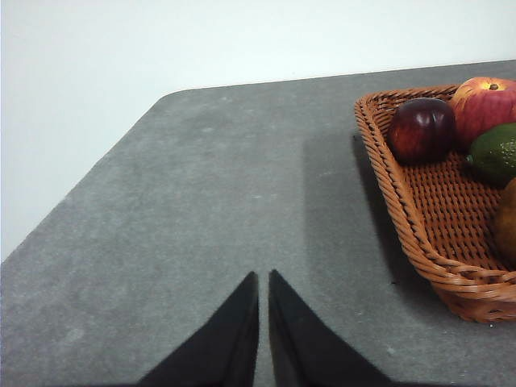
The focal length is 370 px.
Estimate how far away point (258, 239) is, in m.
0.33
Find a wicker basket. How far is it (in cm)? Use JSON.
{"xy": [441, 210], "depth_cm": 31.2}
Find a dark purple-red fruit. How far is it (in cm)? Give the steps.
Location: (422, 129)
Endpoints: (420, 97), (420, 163)
Apparent span = 163 - 97 = 66 px
True span ~ 6.3 cm
Depth = focal length * true span / apparent span = 370 * 6.3 / 66 = 35.3 cm
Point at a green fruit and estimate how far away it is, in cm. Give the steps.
Location: (492, 157)
Endpoints: (491, 129), (491, 181)
Apparent span = 181 - 129 = 52 px
True span ~ 4.5 cm
Depth = focal length * true span / apparent span = 370 * 4.5 / 52 = 32.0 cm
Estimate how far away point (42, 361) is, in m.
0.24
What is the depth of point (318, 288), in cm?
27.0
